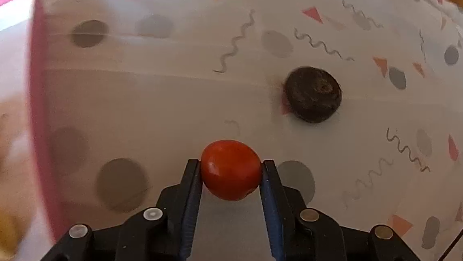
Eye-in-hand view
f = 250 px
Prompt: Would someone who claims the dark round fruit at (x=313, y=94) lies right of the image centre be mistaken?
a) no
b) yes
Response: a)

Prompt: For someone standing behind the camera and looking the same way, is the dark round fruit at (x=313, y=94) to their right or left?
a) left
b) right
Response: b)

